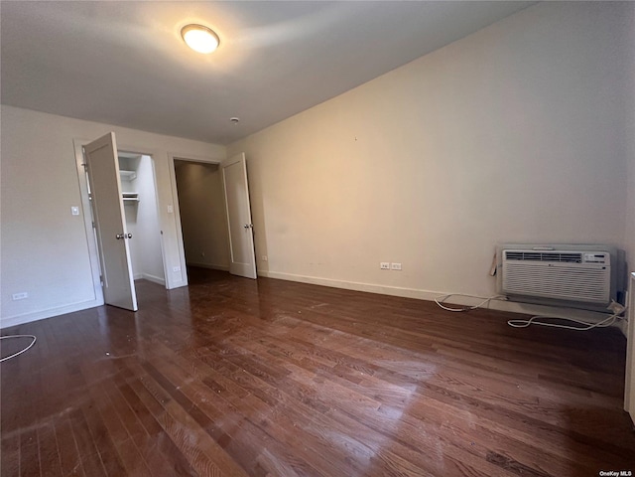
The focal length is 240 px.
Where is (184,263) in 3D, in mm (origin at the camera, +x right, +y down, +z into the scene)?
(-2418, 458, 4332)

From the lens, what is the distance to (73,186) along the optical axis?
326 cm

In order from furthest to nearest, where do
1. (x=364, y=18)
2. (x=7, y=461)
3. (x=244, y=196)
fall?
1. (x=244, y=196)
2. (x=364, y=18)
3. (x=7, y=461)

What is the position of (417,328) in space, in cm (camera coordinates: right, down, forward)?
(90, 81, 216)

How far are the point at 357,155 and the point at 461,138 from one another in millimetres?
1182

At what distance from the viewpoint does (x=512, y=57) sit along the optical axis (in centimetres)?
210

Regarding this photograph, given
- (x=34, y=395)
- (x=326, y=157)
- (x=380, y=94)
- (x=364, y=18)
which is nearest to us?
(x=34, y=395)

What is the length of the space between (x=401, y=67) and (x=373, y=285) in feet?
8.58

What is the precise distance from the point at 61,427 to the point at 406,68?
401 centimetres

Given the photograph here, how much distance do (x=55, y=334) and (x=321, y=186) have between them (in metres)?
3.53

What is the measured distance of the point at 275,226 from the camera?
14.1 ft

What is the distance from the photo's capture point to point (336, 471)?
3.22ft

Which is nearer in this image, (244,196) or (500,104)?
(500,104)

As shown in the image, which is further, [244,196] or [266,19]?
[244,196]

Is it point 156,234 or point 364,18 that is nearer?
point 364,18

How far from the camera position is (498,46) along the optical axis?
2150 millimetres

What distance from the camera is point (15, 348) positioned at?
2283mm

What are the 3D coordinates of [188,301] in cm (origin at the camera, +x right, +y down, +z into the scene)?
(-182, 89, 337)

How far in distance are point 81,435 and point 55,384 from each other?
78cm

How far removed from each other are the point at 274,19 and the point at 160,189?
3289 mm

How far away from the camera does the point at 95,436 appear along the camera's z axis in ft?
4.01

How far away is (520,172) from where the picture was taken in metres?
2.16

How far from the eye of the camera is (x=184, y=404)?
4.58 feet
